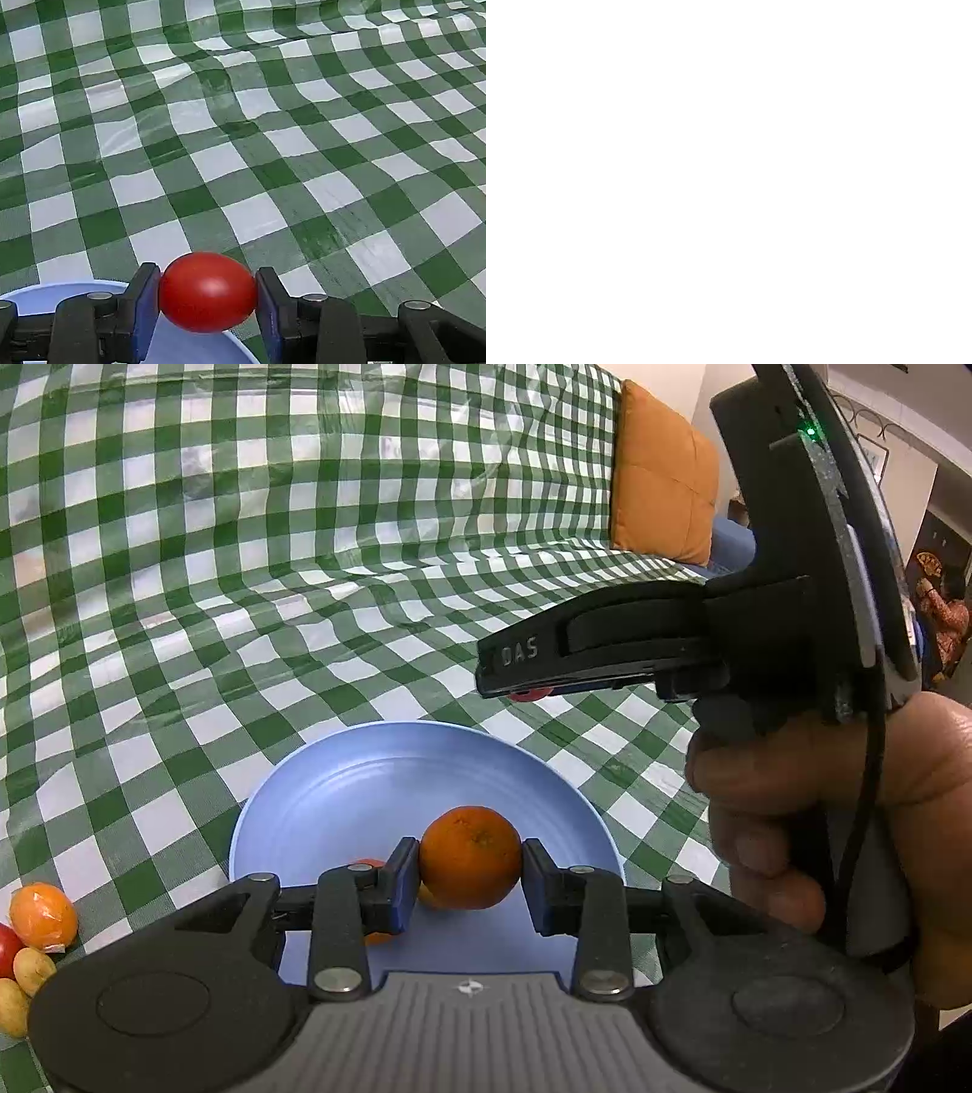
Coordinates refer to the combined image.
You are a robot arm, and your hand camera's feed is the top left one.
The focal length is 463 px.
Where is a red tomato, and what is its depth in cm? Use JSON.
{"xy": [208, 293], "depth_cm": 12.7}
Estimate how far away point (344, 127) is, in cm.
35.9
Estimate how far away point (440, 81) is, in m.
0.414
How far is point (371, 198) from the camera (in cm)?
29.3
